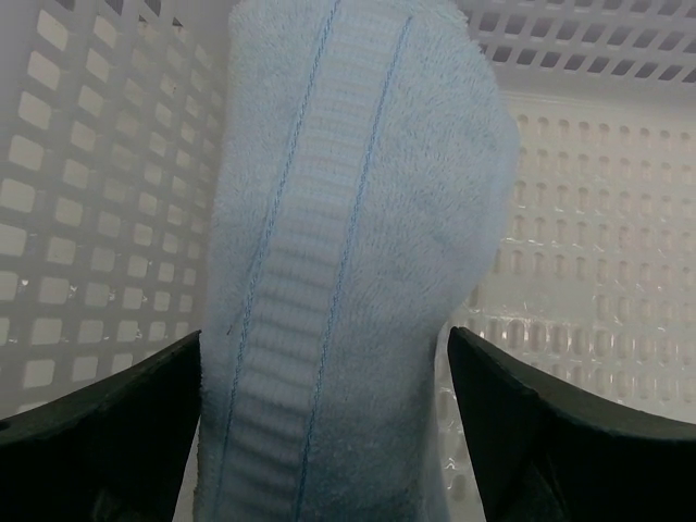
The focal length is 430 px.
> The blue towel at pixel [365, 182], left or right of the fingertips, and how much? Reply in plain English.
11 mm right, approximately.
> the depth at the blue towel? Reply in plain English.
111 mm, roughly.
